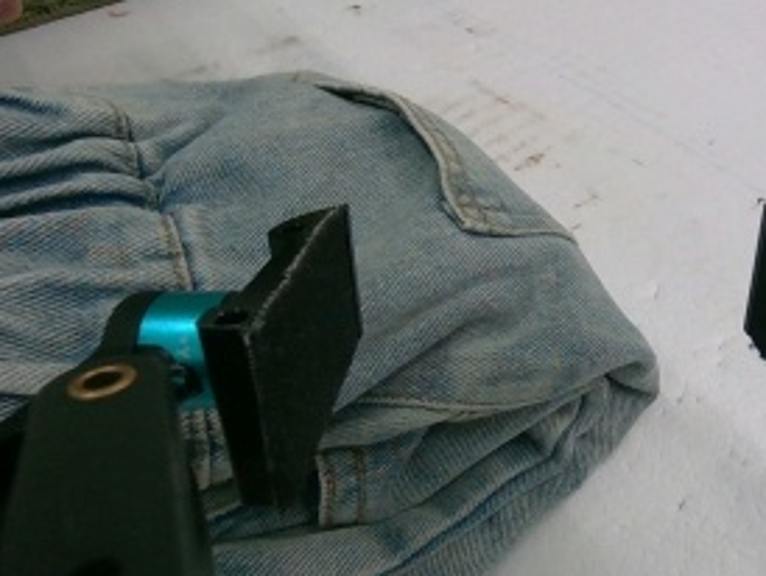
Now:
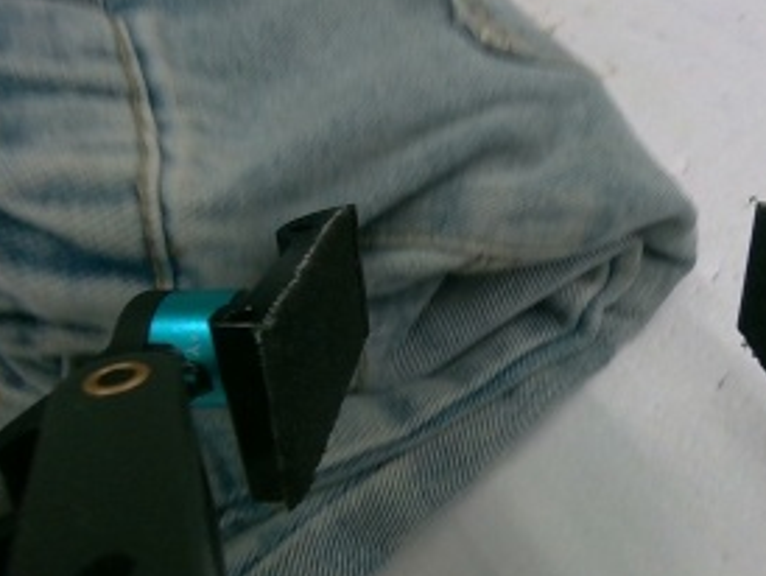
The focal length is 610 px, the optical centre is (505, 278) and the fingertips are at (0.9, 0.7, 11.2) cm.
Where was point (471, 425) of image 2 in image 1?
[456, 551]
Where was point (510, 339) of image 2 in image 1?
[493, 468]
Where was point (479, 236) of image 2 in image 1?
[461, 398]
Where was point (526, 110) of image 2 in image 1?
[503, 283]
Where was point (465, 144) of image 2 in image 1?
[450, 319]
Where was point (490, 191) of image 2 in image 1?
[470, 358]
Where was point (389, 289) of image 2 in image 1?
[386, 437]
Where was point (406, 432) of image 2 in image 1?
[399, 561]
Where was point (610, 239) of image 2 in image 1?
[578, 385]
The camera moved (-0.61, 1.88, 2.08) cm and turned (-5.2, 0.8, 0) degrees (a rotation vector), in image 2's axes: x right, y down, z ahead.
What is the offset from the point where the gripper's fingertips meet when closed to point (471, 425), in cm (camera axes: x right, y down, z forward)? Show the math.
In image 1: (456, 551)
Lens distortion: small
Without the rotation = (456, 551) rotated by (5.2, -0.8, 0) degrees = (449, 487)
Disparity in y = 487 - 425 = 62 px
Pixels from centre = 487 - 278 = 209 px
Depth = (focal length * move down - pixels from centre * move ahead) / disparity = (610 * 1.88 - 209 * 2.08) / 62 = (1146.8 - 434.72) / 62 = 712.08 / 62 = 11.5 cm
Right of the camera = (x - centre x) * depth / focal length = (471 - 505) * 11.5 / 610 = -0.6 cm
Down from the camera = (y - centre y) * depth / focal length = (425 - 278) * 11.5 / 610 = 2.8 cm
Offset = (right, down, depth) - fingertips = (-0.6, 2.8, 11.5) - (0.9, 0.7, 11.2) = (-1.5, 2.1, 0.3) cm
Between the fingers? no
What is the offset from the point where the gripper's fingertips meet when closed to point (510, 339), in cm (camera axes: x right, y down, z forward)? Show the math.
In image 1: (493, 468)
Lens distortion: small
Without the rotation = (493, 468) rotated by (5.2, -0.8, 0) degrees = (485, 409)
Disparity in y = 409 - 339 = 70 px
Pixels from centre = 409 - 278 = 131 px
Depth = (focal length * move down - pixels from centre * move ahead) / disparity = (610 * 1.88 - 131 * 2.08) / 70 = (1146.8 - 272.48) / 70 = 874.32 / 70 = 12.5 cm
Right of the camera = (x - centre x) * depth / focal length = (510 - 505) * 12.5 / 610 = 0.1 cm
Down from the camera = (y - centre y) * depth / focal length = (339 - 278) * 12.5 / 610 = 1.2 cm
Offset = (right, down, depth) - fingertips = (0.1, 1.2, 12.5) - (0.9, 0.7, 11.2) = (-0.8, 0.5, 1.3) cm
Between the fingers? maybe
